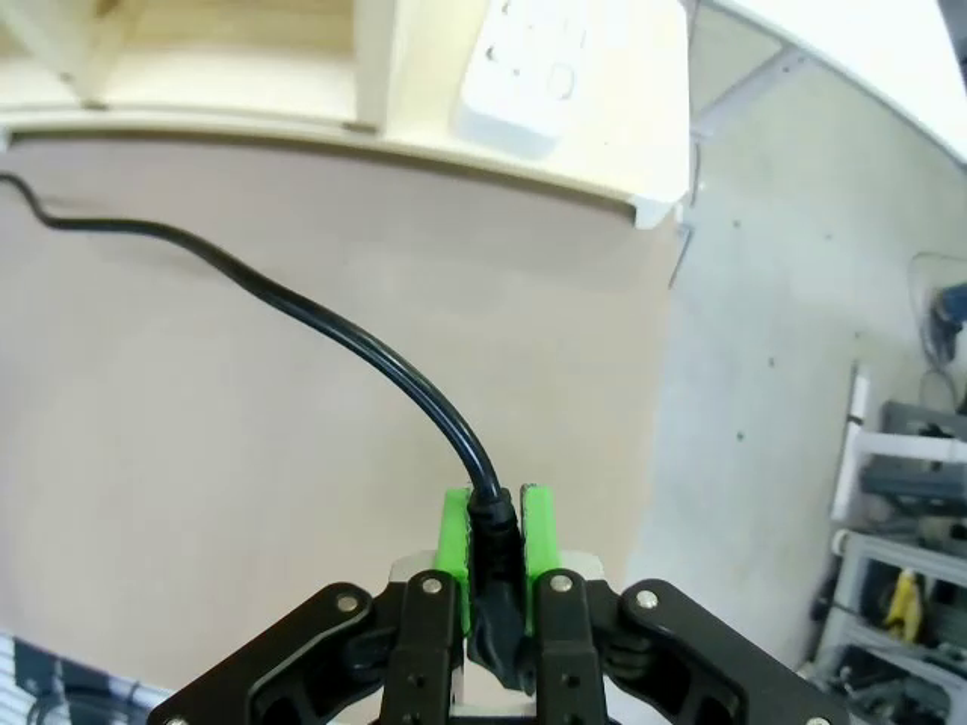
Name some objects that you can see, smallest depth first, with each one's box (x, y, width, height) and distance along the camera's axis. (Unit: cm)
wooden shelf: [98, 0, 257, 122], 28.0 cm
white power strip: [453, 0, 135, 157], 29.2 cm
wooden shelf: [385, 0, 304, 210], 34.7 cm
yellow tool: [884, 569, 39, 74], 127.1 cm

